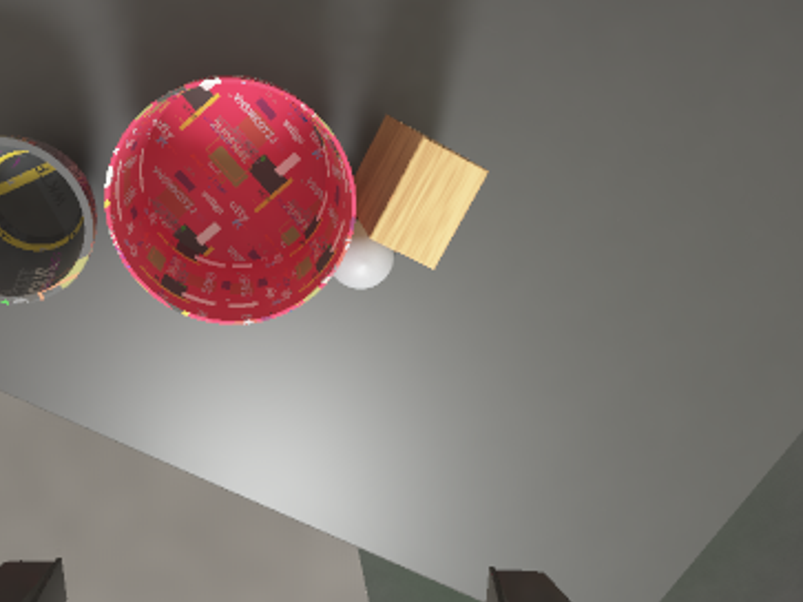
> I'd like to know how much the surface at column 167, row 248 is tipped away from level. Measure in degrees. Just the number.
86
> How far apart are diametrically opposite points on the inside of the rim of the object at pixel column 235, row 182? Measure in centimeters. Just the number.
12
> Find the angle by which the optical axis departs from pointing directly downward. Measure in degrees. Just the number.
22
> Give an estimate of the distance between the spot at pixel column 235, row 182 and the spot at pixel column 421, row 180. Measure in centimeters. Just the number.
14
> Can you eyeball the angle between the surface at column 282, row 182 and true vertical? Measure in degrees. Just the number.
90
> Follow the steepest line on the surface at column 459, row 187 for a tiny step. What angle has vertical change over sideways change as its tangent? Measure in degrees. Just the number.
0
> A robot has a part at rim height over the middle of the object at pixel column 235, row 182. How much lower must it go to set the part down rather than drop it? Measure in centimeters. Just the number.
10
